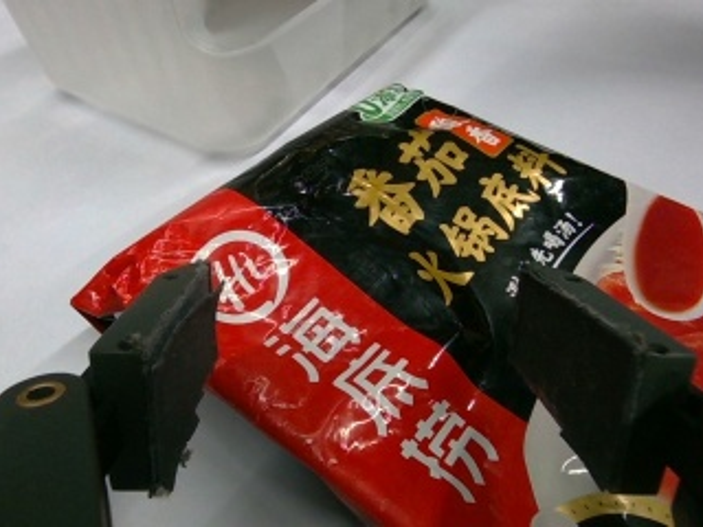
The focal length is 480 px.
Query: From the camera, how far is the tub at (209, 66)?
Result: Approx. 163 millimetres
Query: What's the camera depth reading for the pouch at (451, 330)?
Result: Approx. 123 millimetres
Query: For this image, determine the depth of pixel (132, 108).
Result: Approx. 204 millimetres
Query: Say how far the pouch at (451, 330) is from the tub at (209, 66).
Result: Approx. 121 millimetres
